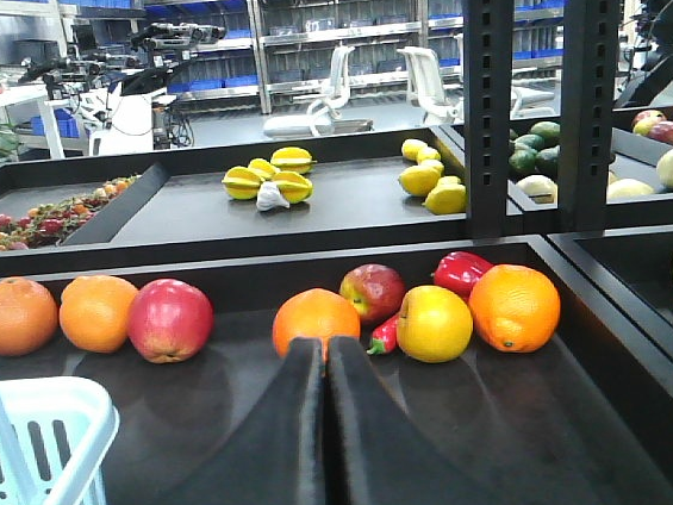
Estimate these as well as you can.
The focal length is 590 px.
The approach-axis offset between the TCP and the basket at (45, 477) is 21.4 cm.
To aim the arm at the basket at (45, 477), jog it 18.6 cm left and 22.9 cm down.
